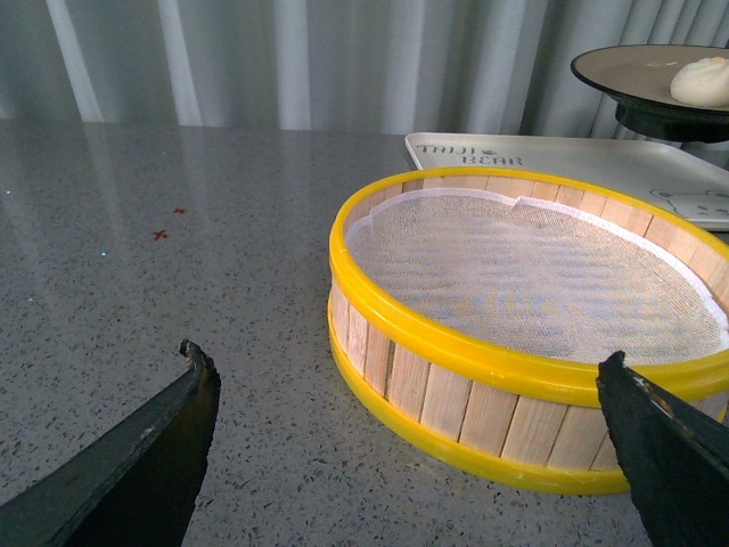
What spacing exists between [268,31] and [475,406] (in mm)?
610

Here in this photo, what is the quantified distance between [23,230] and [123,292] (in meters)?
0.147

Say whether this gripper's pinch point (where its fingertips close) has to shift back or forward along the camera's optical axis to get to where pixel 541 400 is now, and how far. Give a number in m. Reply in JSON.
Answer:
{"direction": "forward", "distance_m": 0.066}

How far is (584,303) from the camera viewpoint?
10.41 inches

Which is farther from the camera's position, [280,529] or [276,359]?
[276,359]

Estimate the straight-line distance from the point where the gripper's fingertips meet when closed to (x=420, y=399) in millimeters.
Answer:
100

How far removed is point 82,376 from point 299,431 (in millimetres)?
122

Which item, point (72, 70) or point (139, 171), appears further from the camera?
point (72, 70)

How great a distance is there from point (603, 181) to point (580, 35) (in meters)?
0.218

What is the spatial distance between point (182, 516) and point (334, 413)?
0.145 meters

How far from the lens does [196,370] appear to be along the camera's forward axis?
0.091 meters

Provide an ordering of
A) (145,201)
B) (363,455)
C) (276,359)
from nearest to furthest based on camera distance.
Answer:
(363,455) → (276,359) → (145,201)

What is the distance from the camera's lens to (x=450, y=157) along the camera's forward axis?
1.975ft

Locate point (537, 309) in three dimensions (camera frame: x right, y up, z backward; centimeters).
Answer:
(9.8, -1.7, -25.6)

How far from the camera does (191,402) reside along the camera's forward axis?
0.274 feet

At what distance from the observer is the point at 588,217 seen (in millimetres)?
329

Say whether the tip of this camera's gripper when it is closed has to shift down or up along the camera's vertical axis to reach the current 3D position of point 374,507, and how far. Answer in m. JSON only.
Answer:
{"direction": "down", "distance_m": 0.072}

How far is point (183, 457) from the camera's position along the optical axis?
83 mm

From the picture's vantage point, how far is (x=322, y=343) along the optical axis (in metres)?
0.269

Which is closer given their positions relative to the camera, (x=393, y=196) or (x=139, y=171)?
(x=393, y=196)

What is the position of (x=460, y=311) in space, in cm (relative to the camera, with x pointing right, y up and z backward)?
(5.4, -1.8, -25.3)

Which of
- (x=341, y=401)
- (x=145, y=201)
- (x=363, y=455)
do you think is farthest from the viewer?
(x=145, y=201)

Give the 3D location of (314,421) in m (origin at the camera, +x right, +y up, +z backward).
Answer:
(-0.024, -0.069, -0.221)

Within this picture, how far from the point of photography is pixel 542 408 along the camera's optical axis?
16.9cm

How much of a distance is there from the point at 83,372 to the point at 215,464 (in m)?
0.100

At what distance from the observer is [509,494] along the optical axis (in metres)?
0.194

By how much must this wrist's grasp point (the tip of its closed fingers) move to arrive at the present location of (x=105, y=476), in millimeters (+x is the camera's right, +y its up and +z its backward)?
(-46, -7, 37)
